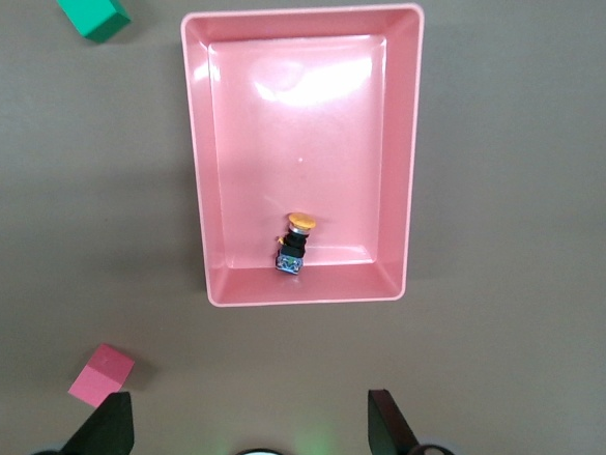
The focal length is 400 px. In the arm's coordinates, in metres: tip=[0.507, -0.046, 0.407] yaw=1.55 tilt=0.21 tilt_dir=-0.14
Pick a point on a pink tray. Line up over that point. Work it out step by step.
Pink tray: at (303, 95)
Going straight down, the gripper lands at: (272, 199)
Gap right in the picture ~ 0.040 m
Gap up in the picture ~ 0.134 m
Picture right, in the arm's axes = (cos(yaw), sin(yaw)) = (cos(1.55), sin(1.55)) = (0.021, 1.000)
Picture up, in the arm's axes = (-sin(yaw), cos(yaw)) = (-1.000, 0.021)
Move = gap right * picture right + gap up * picture up = 0.040 * (0.021, 1.000) + 0.134 * (-1.000, 0.021) = (-0.133, 0.043) m
New position = tip + move = (0.507, -0.046) + (-0.133, 0.043) = (0.374, -0.003) m
Distance to move = sqrt((-0.133)**2 + 0.043**2) = 0.140 m
Lined up before moving (within 0.02 m)? 0.140 >= 0.02, so no
